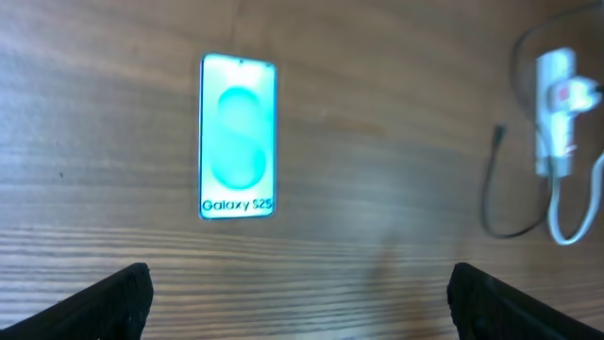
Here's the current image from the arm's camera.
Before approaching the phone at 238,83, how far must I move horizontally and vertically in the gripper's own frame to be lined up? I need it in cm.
5.9 cm to the left / 2.1 cm up

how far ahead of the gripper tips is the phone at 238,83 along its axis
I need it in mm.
~215 mm

